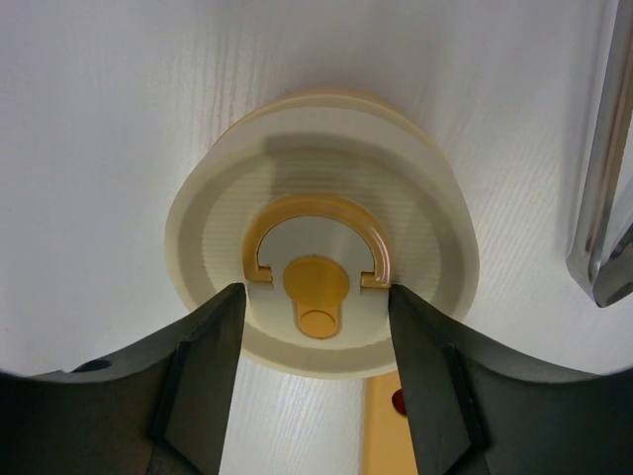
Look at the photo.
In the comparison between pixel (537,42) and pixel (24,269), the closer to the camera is pixel (537,42).
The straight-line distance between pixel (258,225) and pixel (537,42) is fourteen centimetres.
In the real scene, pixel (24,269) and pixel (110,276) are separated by five centimetres, point to point.
